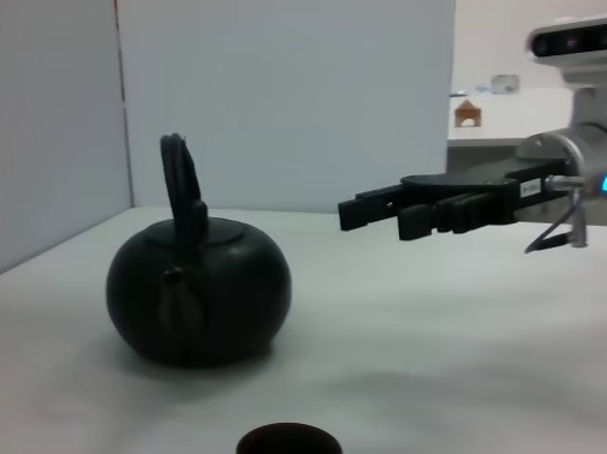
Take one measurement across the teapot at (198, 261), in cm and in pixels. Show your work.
True size ≈ 11.7 cm
Edges: (134, 235), (289, 298)
Apparent size = √((289 - 134)² + (298 - 235)²) = 167 px
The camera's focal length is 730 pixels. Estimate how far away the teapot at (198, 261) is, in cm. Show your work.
Distance from the camera = focal length × true size / apparent size = 730 × 11.7 / 167 = 51.1 cm
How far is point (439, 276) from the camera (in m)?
0.661
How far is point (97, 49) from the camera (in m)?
0.866
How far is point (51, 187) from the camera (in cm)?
79.6
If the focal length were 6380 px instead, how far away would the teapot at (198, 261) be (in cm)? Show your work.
Distance from the camera = focal length × true size / apparent size = 6380 × 11.7 / 167 = 447.0 cm
